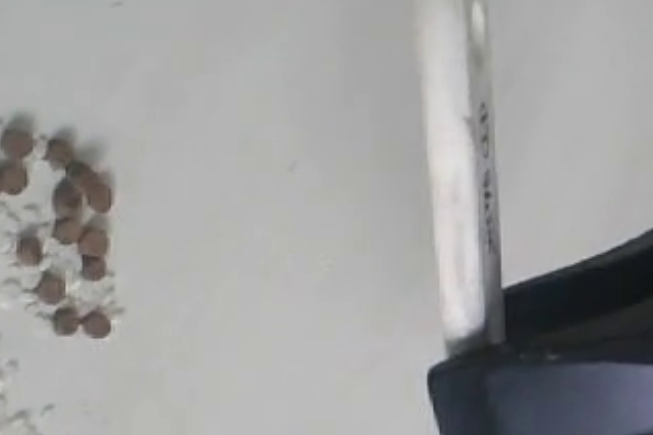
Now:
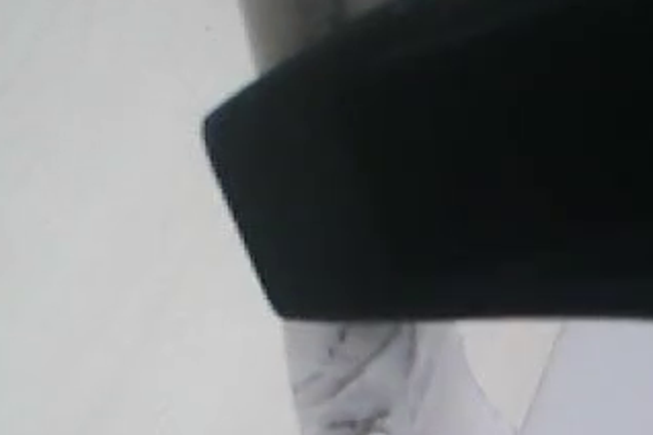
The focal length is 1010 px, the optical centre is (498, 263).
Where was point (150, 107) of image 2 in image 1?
[304, 344]
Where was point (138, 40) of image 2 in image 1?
[302, 293]
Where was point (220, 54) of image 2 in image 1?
[357, 295]
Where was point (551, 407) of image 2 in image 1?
out of view
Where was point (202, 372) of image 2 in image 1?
out of view
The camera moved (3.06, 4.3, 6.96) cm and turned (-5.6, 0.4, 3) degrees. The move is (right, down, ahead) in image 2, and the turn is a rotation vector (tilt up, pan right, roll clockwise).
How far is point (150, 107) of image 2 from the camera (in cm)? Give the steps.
Same point in image 1: (304, 344)
Lens distortion: small
With the camera's turn undone = (304, 344) rotated by (5.6, -0.4, -3) degrees = (299, 255)
Shift in x = 299 - 150 = 149 px
Pixels from centre = 299 - 498 = -199 px
Depth = (focal length * move right - pixels from centre * move ahead) / shift = (1010 * 3.06 - (-199) * 6.96) / 149 = (3090.6 - (-1385.04)) / 149 = 4475.64 / 149 = 30.0 cm
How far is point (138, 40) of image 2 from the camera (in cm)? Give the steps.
Same point in image 1: (302, 293)
Lens distortion: small
With the camera's turn undone = (302, 293) rotated by (5.6, -0.4, -3) degrees = (294, 205)
Shift in y = 205 - 40 = 165 px
Pixels from centre = 205 - 263 = -58 px
Depth = (focal length * move down - pixels from centre * move ahead) / shift = (1010 * 4.3 - (-58) * 6.96) / 165 = (4343 - (-403.68)) / 165 = 4746.68 / 165 = 28.8 cm
